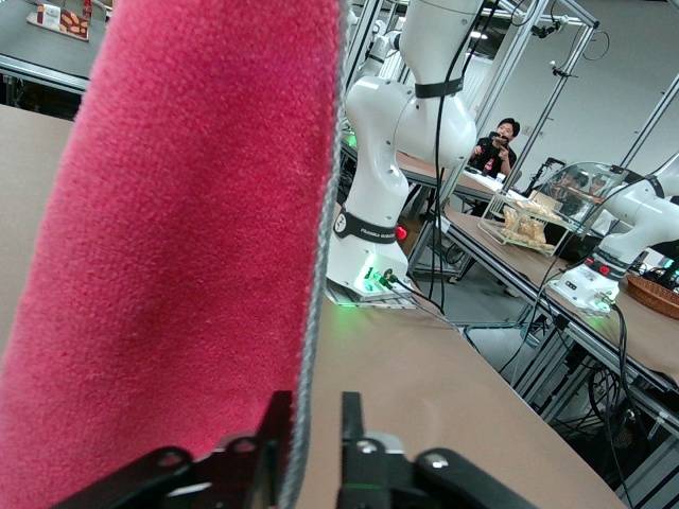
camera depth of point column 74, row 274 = 11.9 centimeters
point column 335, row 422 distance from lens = 51.5 centimeters
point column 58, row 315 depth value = 12.2 centimeters
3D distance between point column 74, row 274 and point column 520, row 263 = 158.3 centimeters
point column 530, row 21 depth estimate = 152.6 centimeters
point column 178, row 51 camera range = 10.8 centimeters
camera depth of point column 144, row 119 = 11.0 centimeters
